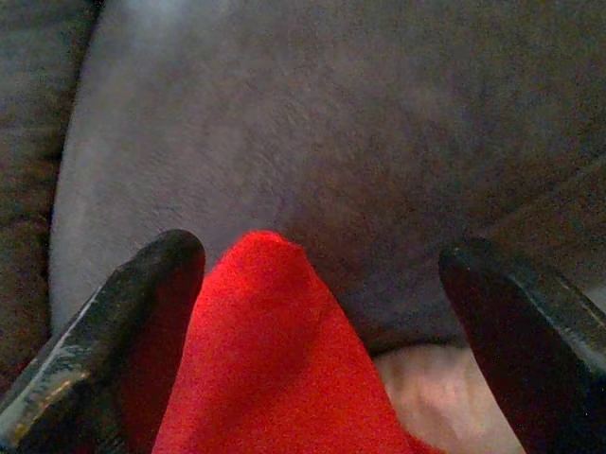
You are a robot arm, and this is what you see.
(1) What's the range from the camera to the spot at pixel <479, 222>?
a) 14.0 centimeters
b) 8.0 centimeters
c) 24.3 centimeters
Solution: a) 14.0 centimeters
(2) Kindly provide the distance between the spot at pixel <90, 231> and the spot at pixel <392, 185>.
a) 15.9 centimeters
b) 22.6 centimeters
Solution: b) 22.6 centimeters
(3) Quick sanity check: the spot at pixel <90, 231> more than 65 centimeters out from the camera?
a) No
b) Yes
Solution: a) No
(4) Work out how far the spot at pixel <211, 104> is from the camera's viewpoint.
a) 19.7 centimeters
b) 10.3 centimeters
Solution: a) 19.7 centimeters
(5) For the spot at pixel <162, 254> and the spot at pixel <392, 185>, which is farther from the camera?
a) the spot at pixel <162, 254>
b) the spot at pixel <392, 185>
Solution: b) the spot at pixel <392, 185>
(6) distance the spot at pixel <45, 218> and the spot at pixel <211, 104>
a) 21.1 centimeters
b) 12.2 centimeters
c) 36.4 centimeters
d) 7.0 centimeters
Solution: a) 21.1 centimeters
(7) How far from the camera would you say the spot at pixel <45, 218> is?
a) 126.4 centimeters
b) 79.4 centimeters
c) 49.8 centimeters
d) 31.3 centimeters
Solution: d) 31.3 centimeters
